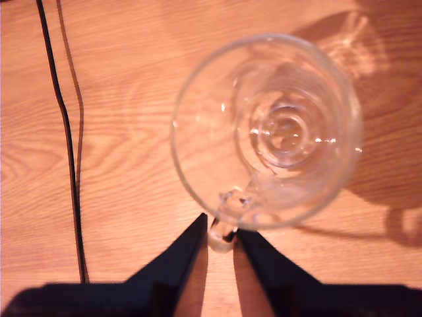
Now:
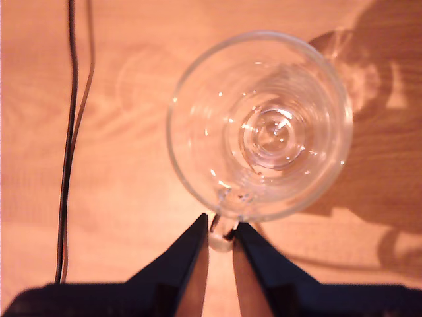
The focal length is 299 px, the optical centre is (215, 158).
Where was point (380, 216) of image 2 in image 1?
[387, 198]
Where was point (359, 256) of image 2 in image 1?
[374, 243]
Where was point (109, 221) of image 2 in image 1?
[125, 253]
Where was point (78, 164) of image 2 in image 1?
[86, 203]
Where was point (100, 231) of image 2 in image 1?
[118, 264]
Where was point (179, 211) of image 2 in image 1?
hidden
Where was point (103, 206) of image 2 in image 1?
[117, 239]
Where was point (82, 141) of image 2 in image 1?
[86, 181]
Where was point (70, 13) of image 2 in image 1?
[53, 63]
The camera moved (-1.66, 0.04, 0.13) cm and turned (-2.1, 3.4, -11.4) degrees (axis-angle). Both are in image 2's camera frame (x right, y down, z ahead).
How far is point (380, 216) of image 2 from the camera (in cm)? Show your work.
Match in image 1: (387, 198)
Lens distortion: small
Corrected for the turn = (387, 198) rotated by (2.1, -3.4, 11.4) degrees = (354, 216)
Parallax in x = 354 - 380 = -26 px
Pixels from centre = 354 - 215 = 139 px
Depth = (focal length * move right - pixels from centre * move ahead) / parallax = (299 * (-1.66) - 139 * 0.13) / (-26) = (-496.34 - 18.07) / (-26) = -514.41 / (-26) = 19.8 cm
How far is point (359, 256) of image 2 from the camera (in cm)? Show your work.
Match in image 1: (374, 243)
Lens distortion: small
Corrected for the turn = (374, 243) rotated by (2.1, -3.4, 11.4) degrees = (333, 256)
Parallax in x = 333 - 359 = -26 px
Pixels from centre = 333 - 215 = 118 px
Depth = (focal length * move right - pixels from centre * move ahead) / parallax = (299 * (-1.66) - 118 * 0.13) / (-26) = (-496.34 - 15.34) / (-26) = -511.68 / (-26) = 19.7 cm
